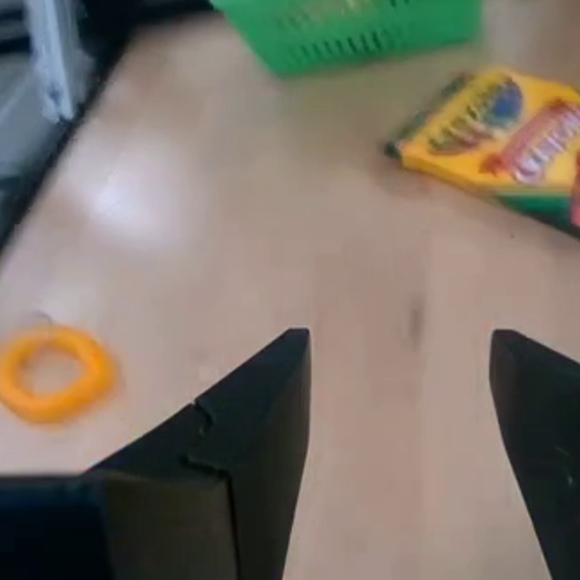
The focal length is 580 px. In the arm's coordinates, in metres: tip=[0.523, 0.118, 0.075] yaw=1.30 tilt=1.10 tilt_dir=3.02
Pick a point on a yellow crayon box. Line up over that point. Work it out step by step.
Yellow crayon box: at (547, 146)
Spot straight below the gripper: (468, 505)
Gap right in the image: about 0.051 m
Gap up in the image: about 0.137 m
Image right, in the arm's axes = (cos(yaw), sin(yaw)) = (cos(1.30), sin(1.30)) = (0.267, 0.964)
Image up, in the arm's axes = (-sin(yaw), cos(yaw)) = (-0.964, 0.267)
Move = gap right * image right + gap up * image up = 0.051 * (0.267, 0.964) + 0.137 * (-0.964, 0.267) = (-0.118, 0.086) m
New position = tip + move = (0.523, 0.118) + (-0.118, 0.086) = (0.405, 0.204) m
Distance to move = sqrt((-0.118)^2 + 0.086^2) = 0.146 m
Lined up already (within 0.02 m)? 0.146 >= 0.02, so no
